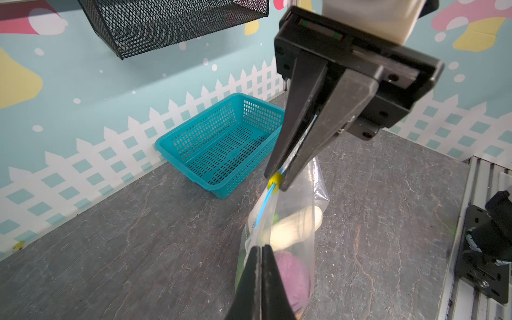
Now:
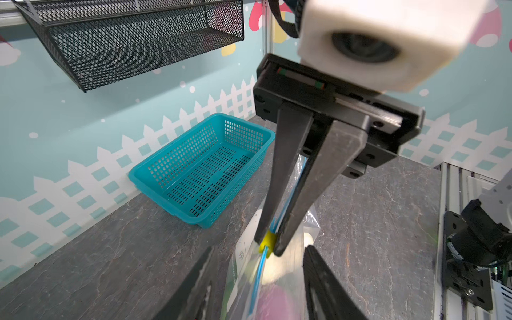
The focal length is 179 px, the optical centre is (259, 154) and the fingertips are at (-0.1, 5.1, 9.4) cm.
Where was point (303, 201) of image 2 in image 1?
[310, 144]
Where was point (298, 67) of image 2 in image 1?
[319, 19]
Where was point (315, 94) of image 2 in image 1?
[332, 44]
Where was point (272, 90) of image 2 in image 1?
[292, 39]
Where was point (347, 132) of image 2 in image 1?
[358, 80]
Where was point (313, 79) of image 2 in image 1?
[333, 31]
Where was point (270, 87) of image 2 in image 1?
[290, 37]
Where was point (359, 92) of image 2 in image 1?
[377, 44]
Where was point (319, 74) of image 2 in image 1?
[339, 26]
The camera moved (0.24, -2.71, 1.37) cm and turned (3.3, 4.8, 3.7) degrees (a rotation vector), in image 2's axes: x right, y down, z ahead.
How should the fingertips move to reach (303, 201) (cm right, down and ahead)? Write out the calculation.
Match in image 1: (310, 144)
Lens distortion: small, but non-square pixels can throw off triangulation
Depth ≈ 10.1 cm
Right of the camera ≈ 2.5 cm
Down from the camera ≈ 2.5 cm
Offset = (right, down, depth) - fingertips = (2.5, 2.5, 10.1) - (-0.1, 5.1, 9.4) = (2.6, -2.6, 0.7) cm
Between the fingers? no
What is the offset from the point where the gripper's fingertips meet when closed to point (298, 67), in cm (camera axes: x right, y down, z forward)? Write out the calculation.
Match in image 1: (319, 19)
Lens distortion: small, but non-square pixels can throw off triangulation
Depth ≈ 11.0 cm
Right of the camera ≈ 2.4 cm
Down from the camera ≈ -5.0 cm
Offset = (right, down, depth) - fingertips = (2.4, -5.0, 11.0) - (-0.1, 5.1, 9.4) = (2.5, -10.1, 1.6) cm
Between the fingers? no
